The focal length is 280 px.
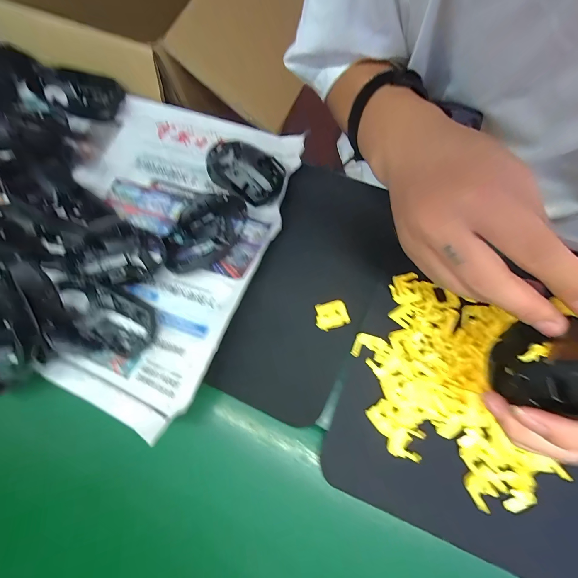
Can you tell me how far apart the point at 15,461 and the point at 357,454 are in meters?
0.410

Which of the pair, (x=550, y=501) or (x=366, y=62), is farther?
(x=550, y=501)

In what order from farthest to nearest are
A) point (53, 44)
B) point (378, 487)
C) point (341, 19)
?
point (53, 44) → point (378, 487) → point (341, 19)

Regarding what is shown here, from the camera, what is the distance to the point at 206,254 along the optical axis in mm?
344

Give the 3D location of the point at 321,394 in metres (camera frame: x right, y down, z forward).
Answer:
(0.036, 0.116, 0.312)

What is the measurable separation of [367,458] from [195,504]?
269 millimetres

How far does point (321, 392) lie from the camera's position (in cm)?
31.4

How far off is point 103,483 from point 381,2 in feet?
1.897

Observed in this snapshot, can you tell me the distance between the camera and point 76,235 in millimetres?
327

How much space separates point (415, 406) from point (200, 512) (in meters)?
0.335

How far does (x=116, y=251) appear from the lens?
342mm

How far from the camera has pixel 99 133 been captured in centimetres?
40.9

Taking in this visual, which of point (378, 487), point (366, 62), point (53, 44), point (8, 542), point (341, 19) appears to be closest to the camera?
point (341, 19)

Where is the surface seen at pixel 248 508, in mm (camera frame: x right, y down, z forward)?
(-63, 339, 440)

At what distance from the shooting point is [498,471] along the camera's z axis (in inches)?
10.40

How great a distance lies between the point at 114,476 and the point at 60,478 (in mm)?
60

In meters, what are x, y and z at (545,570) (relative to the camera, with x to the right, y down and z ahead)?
(0.228, 0.250, 0.253)

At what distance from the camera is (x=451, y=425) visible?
27.7 centimetres

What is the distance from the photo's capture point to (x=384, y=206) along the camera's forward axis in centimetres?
36.9

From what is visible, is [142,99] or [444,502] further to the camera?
[142,99]

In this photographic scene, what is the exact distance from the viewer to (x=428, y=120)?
7.62 inches

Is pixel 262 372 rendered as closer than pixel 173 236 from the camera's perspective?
Yes

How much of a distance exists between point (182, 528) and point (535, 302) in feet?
1.537
